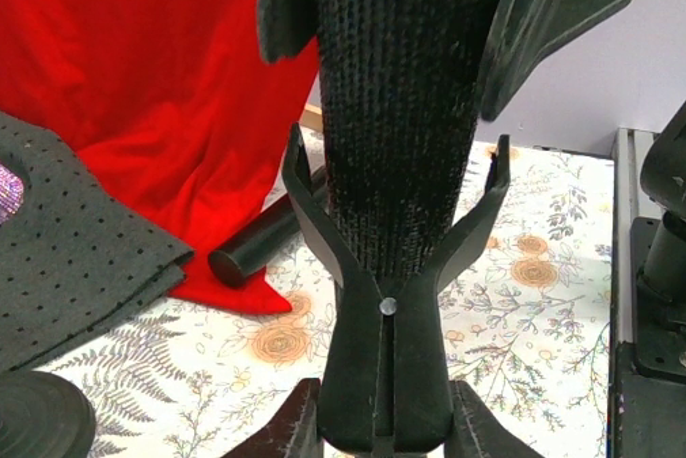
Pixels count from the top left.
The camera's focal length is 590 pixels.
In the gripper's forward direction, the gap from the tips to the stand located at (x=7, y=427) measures 88mm.
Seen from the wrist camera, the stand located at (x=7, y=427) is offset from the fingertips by 234mm to the left.
